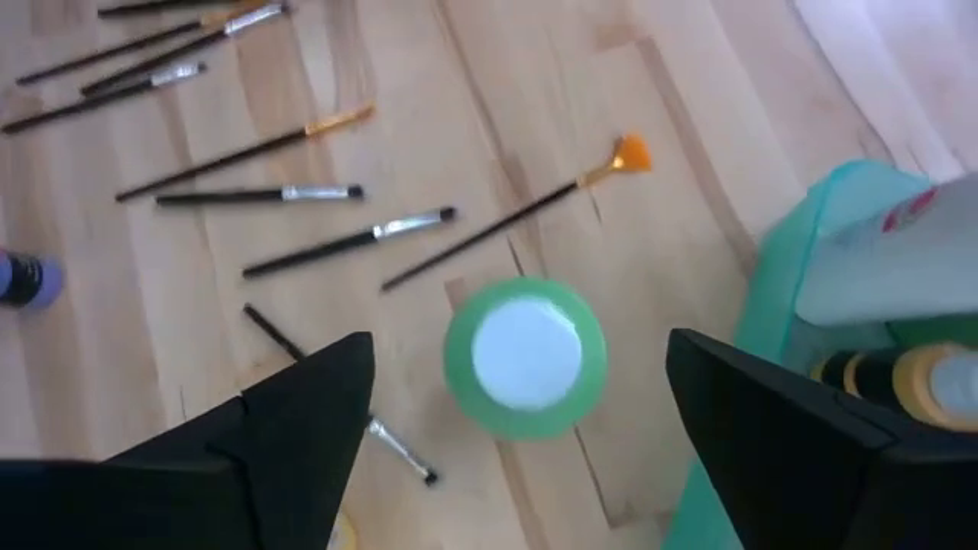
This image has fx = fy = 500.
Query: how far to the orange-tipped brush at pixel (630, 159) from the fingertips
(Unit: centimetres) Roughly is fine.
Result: 22 centimetres.
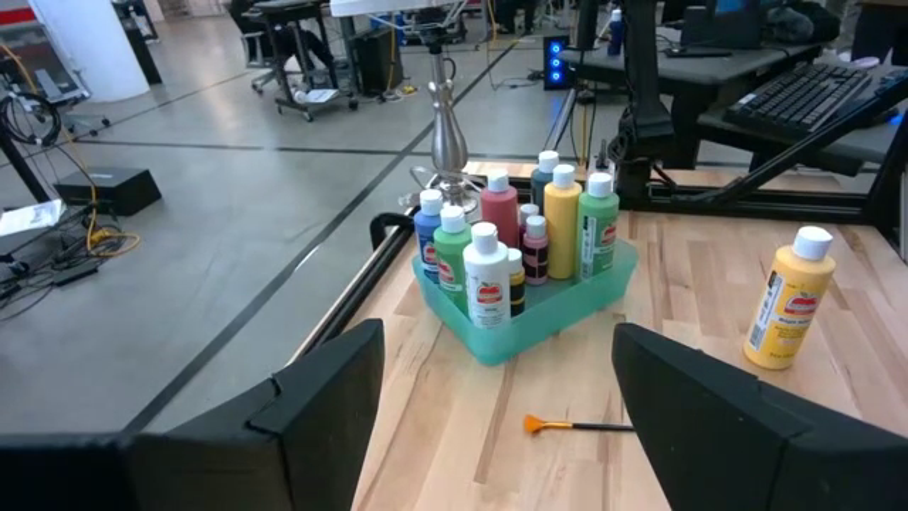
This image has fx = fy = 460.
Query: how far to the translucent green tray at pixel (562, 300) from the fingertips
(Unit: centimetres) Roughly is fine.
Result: 40 centimetres.
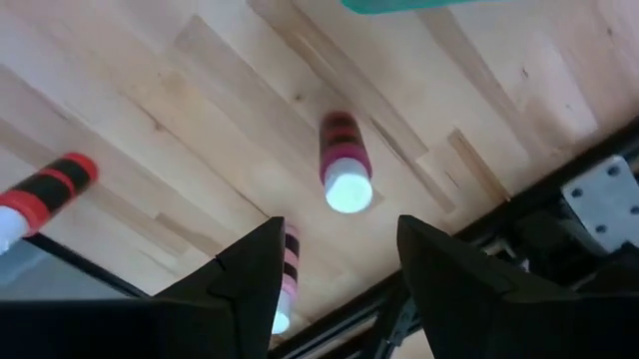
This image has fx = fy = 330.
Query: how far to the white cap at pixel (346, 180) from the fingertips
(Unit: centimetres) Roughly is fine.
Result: 7 centimetres.
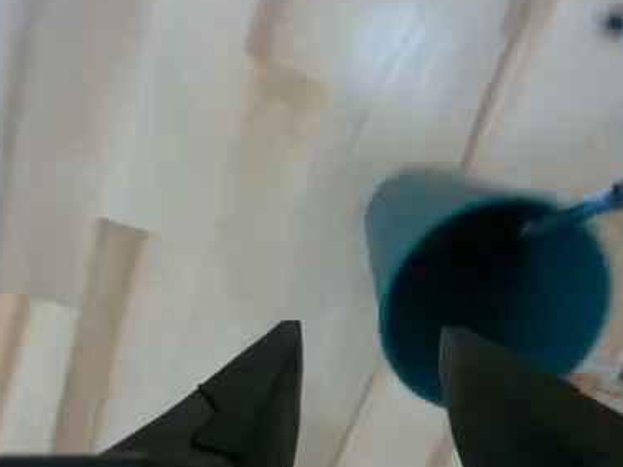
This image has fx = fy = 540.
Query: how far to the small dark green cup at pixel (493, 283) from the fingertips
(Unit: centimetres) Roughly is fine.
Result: 15 centimetres.
